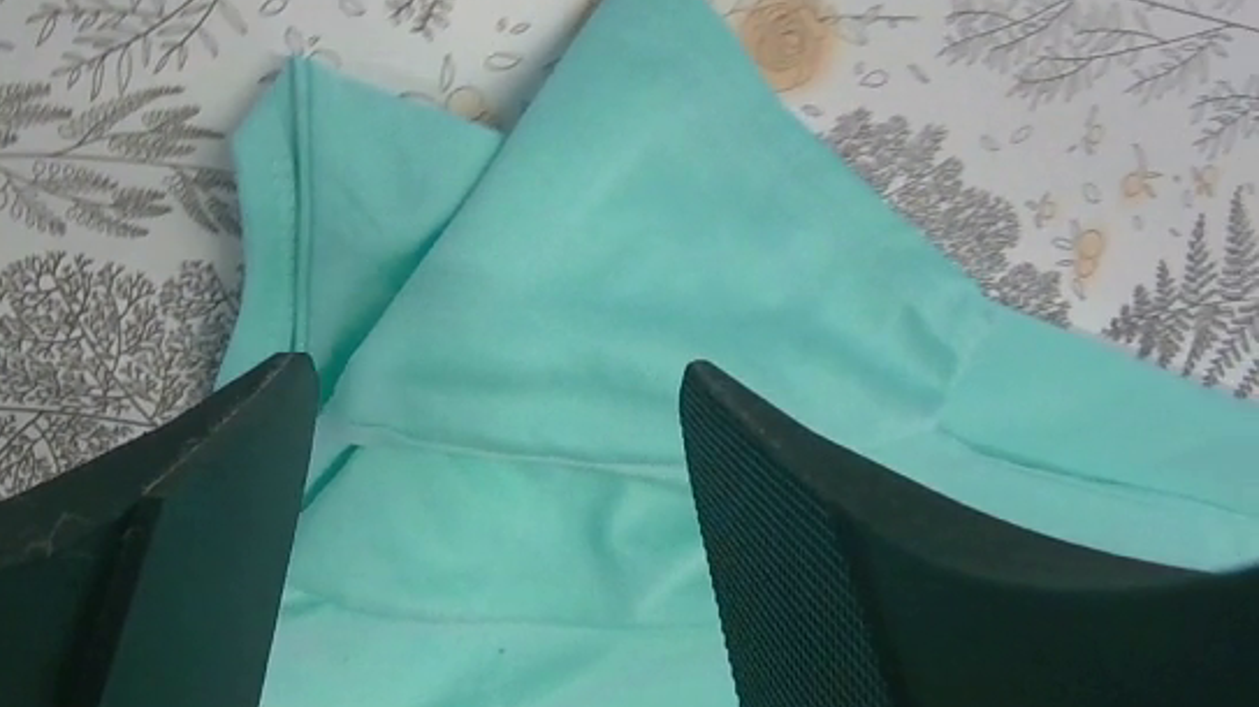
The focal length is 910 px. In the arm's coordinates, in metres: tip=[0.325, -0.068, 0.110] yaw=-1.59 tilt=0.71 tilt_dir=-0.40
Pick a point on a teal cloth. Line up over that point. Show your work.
Teal cloth: pixel (499, 643)
Going straight down, the gripper lands at: (400, 279)
Error right in the image ≈ 0.033 m
Error up in the image ≈ -0.121 m
Image right, in the arm's axes = (cos(yaw), sin(yaw)) = (cos(-1.59), sin(-1.59)) = (-0.019, -1.000)
Image up, in the arm's axes = (-sin(yaw), cos(yaw)) = (1.000, -0.019)
Move = error right · image right + error up · image up = 0.033 · (-0.019, -1.000) + (-0.121) · (1.000, -0.019) = (-0.122, -0.031) m
Target = tip + move = (0.325, -0.068) + (-0.122, -0.031) = (0.203, -0.099) m
Length of the move = √((-0.122)² + (-0.031)²) = 0.126 m
Lined up before the move (within 0.02 m)? 0.126 ≥ 0.02, so no
